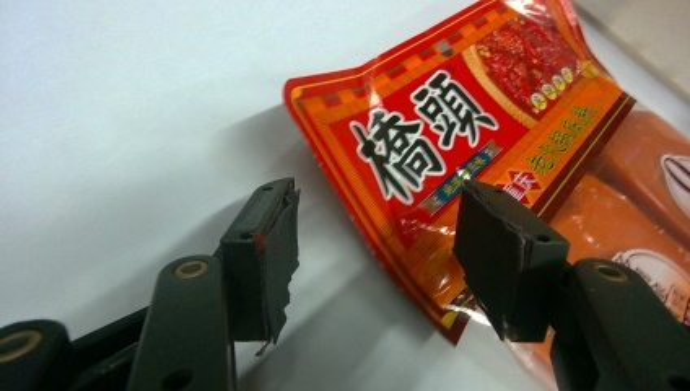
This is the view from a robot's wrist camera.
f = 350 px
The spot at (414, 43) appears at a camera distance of 0.147 metres.
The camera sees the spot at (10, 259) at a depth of 0.087 metres.
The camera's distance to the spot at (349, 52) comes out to 0.155 metres.
